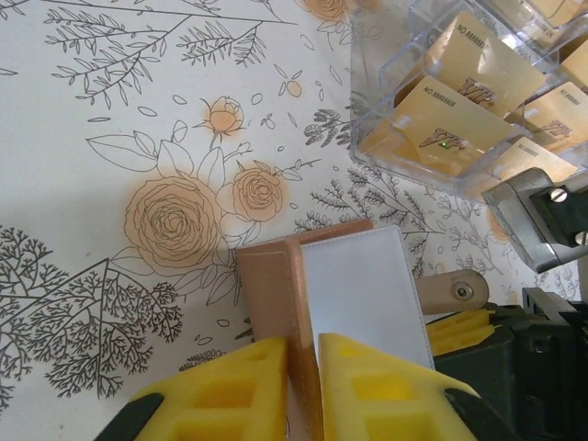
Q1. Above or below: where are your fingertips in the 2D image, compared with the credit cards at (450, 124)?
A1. Below.

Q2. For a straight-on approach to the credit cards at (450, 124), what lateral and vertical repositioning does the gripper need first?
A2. Right 0.09 meters, up 0.03 meters.

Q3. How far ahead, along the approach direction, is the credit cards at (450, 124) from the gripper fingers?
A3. Approx. 0.14 meters.

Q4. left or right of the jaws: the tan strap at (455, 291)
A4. Right.

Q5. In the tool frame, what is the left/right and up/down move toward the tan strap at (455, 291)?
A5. Right 0.08 meters, down 0.04 meters.

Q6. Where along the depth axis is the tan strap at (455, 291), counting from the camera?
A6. Approx. 0.18 meters.

